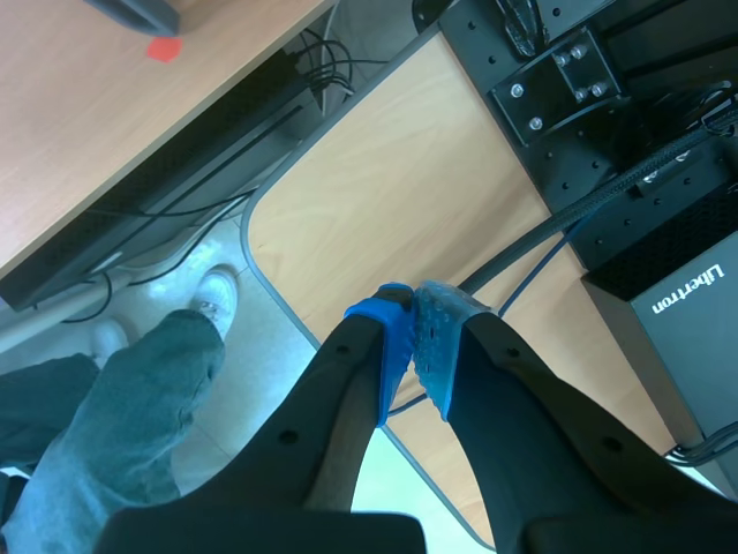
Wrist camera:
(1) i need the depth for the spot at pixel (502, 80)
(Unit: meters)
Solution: 0.360 m
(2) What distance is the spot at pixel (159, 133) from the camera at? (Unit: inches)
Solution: 15.0 in
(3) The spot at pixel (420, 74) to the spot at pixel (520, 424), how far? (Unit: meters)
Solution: 0.346 m
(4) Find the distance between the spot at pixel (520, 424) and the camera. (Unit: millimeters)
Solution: 81 mm
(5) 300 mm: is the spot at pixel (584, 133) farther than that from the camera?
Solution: yes
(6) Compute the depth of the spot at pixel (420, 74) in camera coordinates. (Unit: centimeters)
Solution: 36.5 cm
